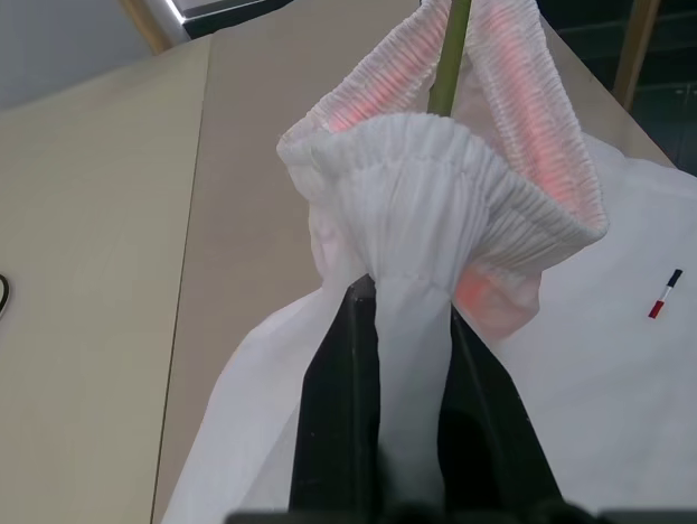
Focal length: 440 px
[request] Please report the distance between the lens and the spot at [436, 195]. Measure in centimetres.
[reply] 6.7 cm
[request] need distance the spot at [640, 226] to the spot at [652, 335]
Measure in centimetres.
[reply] 7.5 cm
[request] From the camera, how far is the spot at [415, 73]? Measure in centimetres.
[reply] 13.1 cm
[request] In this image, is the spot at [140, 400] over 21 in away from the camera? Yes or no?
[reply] no
